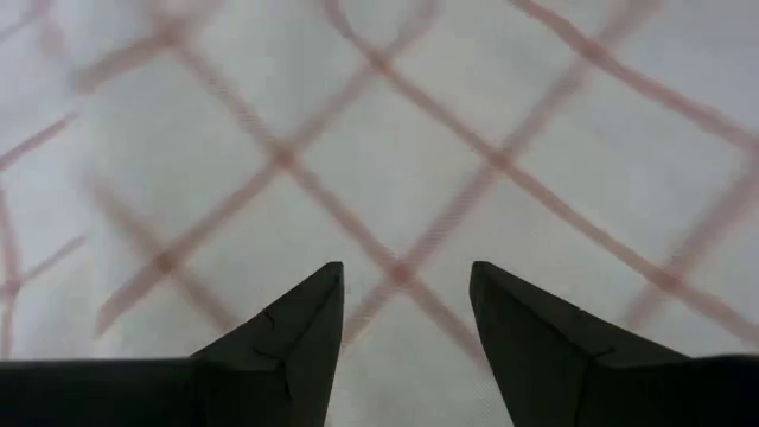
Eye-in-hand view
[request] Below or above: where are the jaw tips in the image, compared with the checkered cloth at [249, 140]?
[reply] below
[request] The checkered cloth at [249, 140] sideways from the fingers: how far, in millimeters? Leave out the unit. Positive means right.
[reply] -67
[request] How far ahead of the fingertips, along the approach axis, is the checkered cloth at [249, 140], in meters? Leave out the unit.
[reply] 0.071
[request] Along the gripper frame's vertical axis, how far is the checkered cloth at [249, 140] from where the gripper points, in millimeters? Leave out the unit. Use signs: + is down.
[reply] -28
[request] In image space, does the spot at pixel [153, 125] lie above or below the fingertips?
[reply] above
